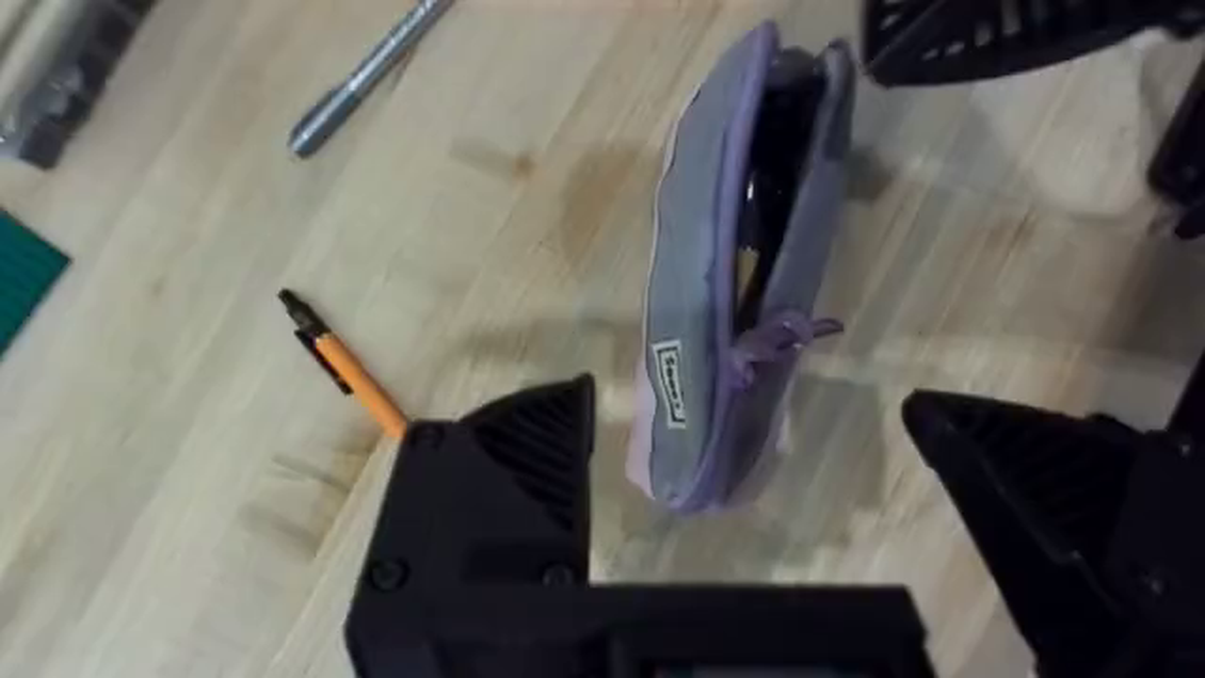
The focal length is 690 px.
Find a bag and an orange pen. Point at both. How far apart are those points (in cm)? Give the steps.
Bag: pixel (725, 322), depth ≈ 26.6 cm
Orange pen: pixel (339, 358), depth ≈ 36.0 cm
Difference in the image plane ≈ 18.6 cm
Depth difference = 36.0 − 26.6 = 9.4 cm
Total distance = √(difference in the image plane² + depth difference²) = √(18.6² + 9.4²) = 20.8 cm
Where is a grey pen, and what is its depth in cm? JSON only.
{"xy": [368, 76], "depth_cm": 37.1}
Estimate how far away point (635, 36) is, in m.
0.377
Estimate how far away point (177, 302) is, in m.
0.371
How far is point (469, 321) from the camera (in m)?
0.368
